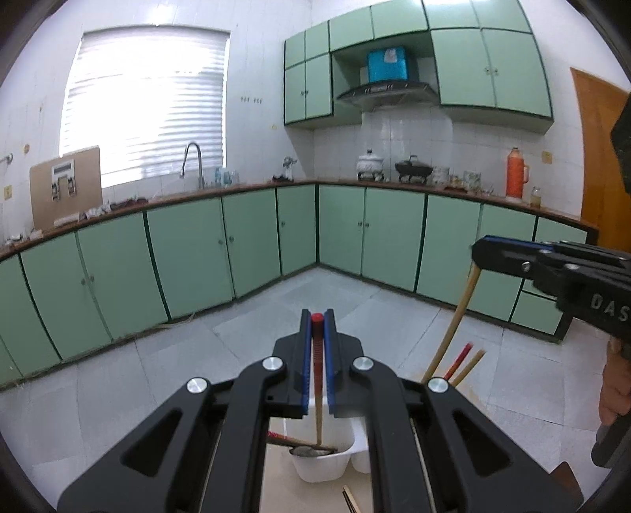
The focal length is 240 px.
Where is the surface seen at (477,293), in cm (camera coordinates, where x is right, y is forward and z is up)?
(102.2, 129.4, -21.8)

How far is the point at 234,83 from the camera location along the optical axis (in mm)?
1670

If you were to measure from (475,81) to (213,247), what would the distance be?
6.464 feet

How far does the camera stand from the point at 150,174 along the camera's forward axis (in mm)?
1418

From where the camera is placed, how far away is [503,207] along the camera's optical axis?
1047 mm

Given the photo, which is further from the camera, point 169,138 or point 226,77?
point 226,77

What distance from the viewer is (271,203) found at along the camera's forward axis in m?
1.682

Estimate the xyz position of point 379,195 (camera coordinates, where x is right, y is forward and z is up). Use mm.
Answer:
(438, 1612, 440)

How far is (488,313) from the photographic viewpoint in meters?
1.260

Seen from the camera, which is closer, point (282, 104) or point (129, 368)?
point (129, 368)

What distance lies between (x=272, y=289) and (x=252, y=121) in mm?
1532

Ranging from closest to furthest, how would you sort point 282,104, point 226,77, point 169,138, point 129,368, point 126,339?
point 129,368, point 126,339, point 169,138, point 226,77, point 282,104

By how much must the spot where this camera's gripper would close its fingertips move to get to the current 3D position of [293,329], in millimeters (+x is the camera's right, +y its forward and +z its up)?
(-135, 1229, -372)

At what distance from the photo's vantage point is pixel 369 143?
2.103 m

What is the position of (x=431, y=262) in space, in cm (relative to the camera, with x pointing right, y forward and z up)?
(75.2, 147.7, -2.0)

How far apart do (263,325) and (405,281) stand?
3.342 feet

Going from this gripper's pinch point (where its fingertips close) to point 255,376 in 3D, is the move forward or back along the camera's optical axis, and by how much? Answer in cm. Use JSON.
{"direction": "back", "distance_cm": 5.9}

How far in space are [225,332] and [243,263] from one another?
49.3 centimetres

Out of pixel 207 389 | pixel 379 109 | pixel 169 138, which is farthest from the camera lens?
pixel 379 109

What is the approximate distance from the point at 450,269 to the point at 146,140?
2323 mm

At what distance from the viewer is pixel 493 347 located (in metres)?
1.054

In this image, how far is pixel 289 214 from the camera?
1.846 m

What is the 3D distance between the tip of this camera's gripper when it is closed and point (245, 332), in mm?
1327

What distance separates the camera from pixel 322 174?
2.614m

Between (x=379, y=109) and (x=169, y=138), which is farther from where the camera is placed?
(x=379, y=109)

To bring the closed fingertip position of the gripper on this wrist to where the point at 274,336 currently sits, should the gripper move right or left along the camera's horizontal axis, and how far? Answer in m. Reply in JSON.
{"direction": "left", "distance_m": 0.239}

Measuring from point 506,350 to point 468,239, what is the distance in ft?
2.342
